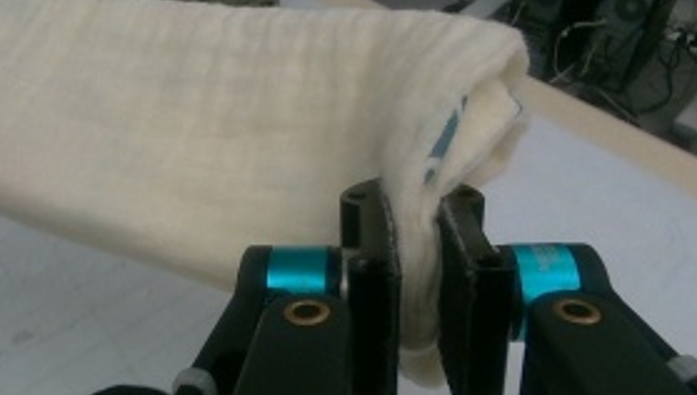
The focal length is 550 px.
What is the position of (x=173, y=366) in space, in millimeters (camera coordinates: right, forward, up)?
(-78, 241, -75)

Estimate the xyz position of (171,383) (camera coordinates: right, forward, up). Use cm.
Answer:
(-7.7, 23.5, -8.1)

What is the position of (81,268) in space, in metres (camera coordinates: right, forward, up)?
(-0.139, 0.281, -0.037)

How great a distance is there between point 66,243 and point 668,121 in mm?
1691

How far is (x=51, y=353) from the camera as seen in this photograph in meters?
0.245

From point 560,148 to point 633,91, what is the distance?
5.030 ft

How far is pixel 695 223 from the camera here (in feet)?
1.037

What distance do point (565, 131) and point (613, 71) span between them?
141.5 cm

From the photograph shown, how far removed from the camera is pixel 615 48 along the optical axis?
1571mm

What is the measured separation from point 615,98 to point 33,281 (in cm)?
167.7

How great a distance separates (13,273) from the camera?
0.278 m

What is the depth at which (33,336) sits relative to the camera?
0.251 m

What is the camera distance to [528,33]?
163.1cm

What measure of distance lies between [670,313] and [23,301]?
32.1 centimetres

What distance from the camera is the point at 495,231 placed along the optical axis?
1.011 ft

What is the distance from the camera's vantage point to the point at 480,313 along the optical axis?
3.05 inches

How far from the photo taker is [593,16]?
5.374 feet

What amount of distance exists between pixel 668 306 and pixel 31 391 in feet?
0.993
